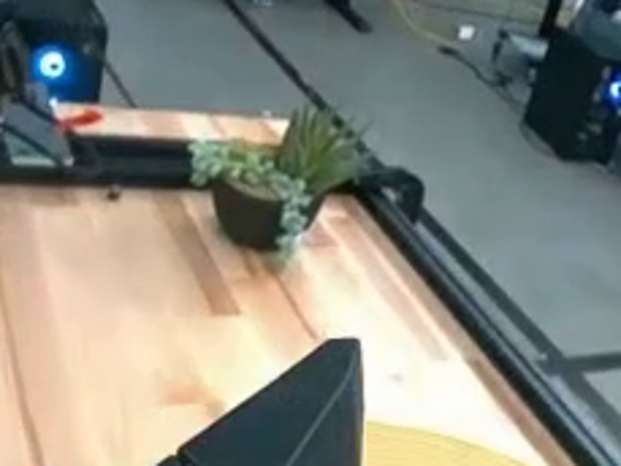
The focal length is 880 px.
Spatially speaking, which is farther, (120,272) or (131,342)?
(120,272)

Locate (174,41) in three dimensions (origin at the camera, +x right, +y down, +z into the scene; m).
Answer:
(-0.537, -0.784, 3.752)

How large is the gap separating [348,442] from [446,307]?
0.684 metres

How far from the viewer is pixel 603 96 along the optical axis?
3435 millimetres

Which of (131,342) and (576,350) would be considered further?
(576,350)

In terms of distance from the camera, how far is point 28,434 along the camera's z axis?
1.787 ft

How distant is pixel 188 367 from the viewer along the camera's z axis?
628mm

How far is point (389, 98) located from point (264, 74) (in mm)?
539

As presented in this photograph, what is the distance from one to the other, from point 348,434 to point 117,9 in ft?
13.367

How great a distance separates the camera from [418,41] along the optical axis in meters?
4.689

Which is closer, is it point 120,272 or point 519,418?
point 519,418

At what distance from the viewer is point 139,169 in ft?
2.753

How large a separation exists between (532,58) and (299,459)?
453.6cm

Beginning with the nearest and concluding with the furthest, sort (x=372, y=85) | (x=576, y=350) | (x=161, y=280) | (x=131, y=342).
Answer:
(x=131, y=342) < (x=161, y=280) < (x=576, y=350) < (x=372, y=85)

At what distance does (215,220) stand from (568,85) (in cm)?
305.0

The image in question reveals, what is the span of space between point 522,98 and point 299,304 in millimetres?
3733

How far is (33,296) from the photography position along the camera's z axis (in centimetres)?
66.3

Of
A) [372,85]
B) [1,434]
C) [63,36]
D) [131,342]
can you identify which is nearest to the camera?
[1,434]

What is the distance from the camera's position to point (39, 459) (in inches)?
20.81

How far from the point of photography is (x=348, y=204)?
2.981 feet

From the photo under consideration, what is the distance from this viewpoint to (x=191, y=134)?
95.3 centimetres

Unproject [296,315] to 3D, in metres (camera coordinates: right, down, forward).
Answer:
(-0.008, 0.065, 0.709)

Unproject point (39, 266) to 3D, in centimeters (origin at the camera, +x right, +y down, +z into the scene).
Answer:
(-19.9, 2.5, 69.9)
